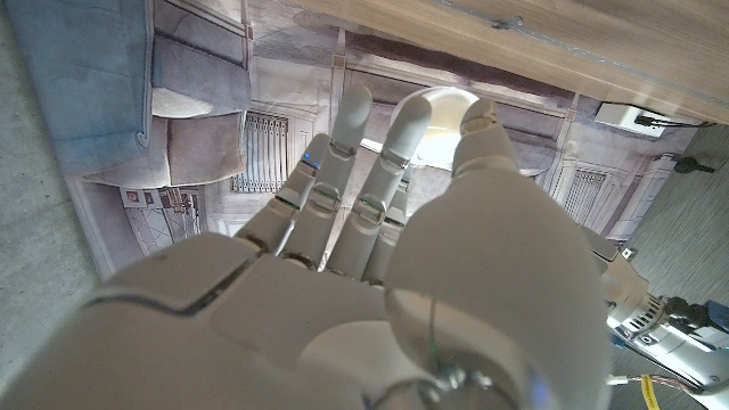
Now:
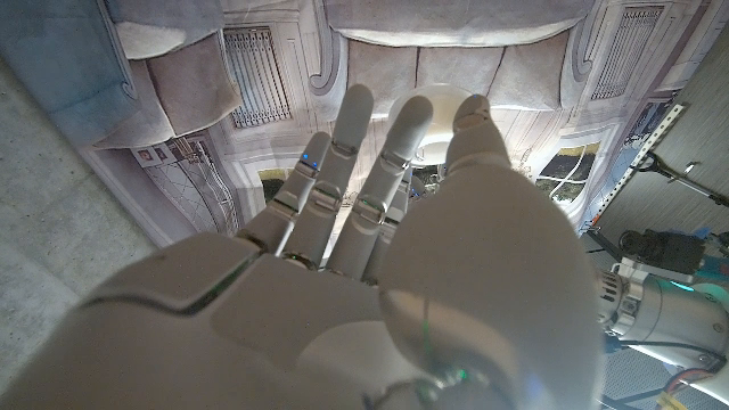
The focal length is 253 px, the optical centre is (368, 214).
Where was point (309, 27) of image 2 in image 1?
[321, 127]
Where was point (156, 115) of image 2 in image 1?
[159, 164]
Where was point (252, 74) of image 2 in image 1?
[262, 150]
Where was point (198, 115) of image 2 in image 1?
[199, 172]
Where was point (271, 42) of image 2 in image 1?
[286, 130]
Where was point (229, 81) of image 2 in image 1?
[239, 151]
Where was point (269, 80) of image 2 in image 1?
[276, 158]
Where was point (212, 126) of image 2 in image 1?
[209, 185]
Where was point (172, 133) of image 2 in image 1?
[168, 182]
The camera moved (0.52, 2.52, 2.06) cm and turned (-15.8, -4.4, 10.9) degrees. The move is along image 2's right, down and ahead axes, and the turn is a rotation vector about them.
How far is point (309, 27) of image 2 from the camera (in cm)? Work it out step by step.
Match in image 1: (321, 127)
Lens distortion: small, but non-square pixels can throw off triangulation
Estimated depth ≈ 51.0 cm
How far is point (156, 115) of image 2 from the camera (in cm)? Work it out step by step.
Match in image 1: (159, 164)
Lens distortion: small, but non-square pixels can throw off triangulation
Estimated depth ≈ 56.2 cm
